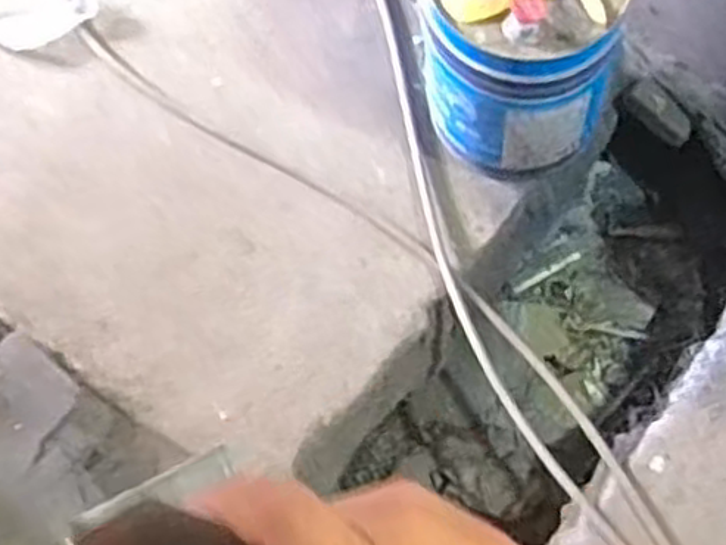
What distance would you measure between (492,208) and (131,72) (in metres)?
0.621

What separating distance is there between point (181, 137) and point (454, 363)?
22.41 inches

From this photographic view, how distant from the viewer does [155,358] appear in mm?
1468

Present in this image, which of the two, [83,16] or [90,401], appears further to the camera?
[83,16]

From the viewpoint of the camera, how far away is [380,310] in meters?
1.476

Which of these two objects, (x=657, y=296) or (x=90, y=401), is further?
(x=657, y=296)

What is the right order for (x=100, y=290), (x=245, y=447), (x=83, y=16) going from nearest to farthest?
(x=245, y=447) → (x=100, y=290) → (x=83, y=16)

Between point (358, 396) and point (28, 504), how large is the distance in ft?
1.615

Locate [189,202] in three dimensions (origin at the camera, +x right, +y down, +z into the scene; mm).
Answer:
(-262, -101, 1558)

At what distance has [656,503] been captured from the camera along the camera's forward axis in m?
1.315

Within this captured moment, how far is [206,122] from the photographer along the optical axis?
1600mm

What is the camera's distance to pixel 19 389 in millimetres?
1492

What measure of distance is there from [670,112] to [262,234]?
28.33 inches

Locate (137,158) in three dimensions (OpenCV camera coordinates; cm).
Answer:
(-34.5, -17.1, 160.4)

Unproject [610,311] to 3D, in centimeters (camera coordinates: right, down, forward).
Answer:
(44.5, 6.9, 167.1)

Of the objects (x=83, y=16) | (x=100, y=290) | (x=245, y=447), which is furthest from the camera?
(x=83, y=16)

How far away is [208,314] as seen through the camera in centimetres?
150.4

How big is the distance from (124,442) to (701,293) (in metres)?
1.042

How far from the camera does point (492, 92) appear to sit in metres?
1.300

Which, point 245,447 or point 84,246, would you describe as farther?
point 84,246

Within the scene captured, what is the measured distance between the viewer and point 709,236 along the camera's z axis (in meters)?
1.741

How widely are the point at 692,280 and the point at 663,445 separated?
0.472 meters

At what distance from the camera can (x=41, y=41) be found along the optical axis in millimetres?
1693
